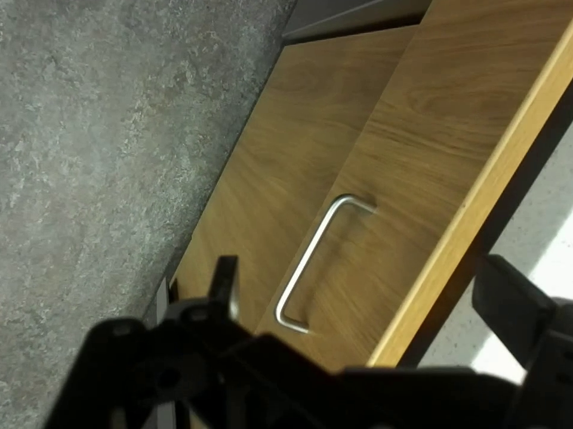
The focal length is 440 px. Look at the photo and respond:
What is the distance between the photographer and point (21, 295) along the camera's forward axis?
1.006 meters

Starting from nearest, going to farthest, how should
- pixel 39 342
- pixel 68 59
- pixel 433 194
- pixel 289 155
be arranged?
pixel 433 194
pixel 289 155
pixel 68 59
pixel 39 342

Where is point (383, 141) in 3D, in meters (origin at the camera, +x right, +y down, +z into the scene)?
(0.074, -0.056, 0.337)

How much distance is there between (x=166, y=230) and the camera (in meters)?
1.053

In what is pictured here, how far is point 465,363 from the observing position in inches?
9.05

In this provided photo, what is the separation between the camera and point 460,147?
0.859ft

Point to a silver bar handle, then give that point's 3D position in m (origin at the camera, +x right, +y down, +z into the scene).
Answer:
(304,261), at (0.013, 0.035, 0.329)

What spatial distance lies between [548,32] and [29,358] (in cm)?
121.7

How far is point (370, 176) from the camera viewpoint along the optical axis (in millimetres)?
334

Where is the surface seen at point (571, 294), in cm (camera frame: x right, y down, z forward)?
(14.9, 4.2, 23.4)

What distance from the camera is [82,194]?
97.6 centimetres

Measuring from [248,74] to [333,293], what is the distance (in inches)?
30.58

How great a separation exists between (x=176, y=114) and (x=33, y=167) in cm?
33.0

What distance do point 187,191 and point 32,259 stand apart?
1.268 ft

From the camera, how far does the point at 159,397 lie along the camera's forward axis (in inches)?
4.43

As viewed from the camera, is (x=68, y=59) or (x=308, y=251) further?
(x=68, y=59)

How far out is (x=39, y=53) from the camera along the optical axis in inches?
34.35

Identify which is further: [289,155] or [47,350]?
[47,350]
